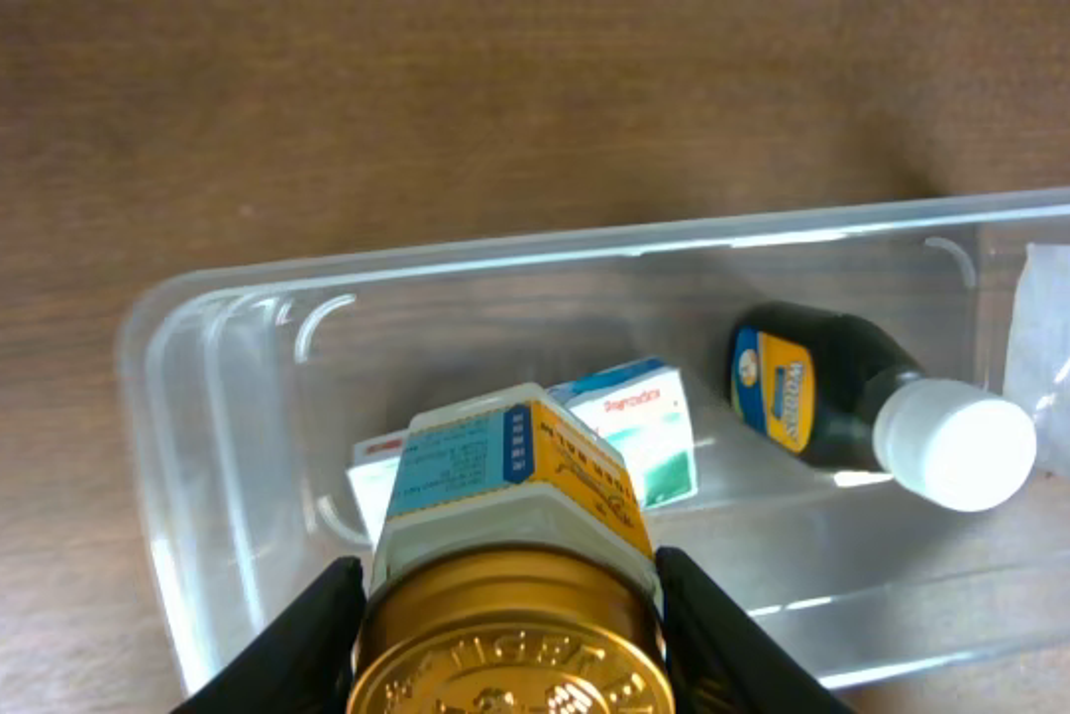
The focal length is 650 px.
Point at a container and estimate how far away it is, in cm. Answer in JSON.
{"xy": [286, 357], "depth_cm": 24.3}
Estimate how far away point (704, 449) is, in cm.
27.5
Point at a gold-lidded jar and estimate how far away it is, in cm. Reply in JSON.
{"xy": [510, 631], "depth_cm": 6.9}
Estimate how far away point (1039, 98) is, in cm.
26.5
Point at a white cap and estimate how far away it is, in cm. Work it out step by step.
Position in the image: (956, 437)
Opposite edges: (928, 496), (980, 391)
Size in the image = √((980 - 928)² + (496 - 391)²) = 117 px
Physical size ≈ 2.8 cm
Distance from the camera = focal length · physical size / size in the image = 650 · 2.8 / 117 = 15.6 cm
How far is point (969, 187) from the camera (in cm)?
26.8
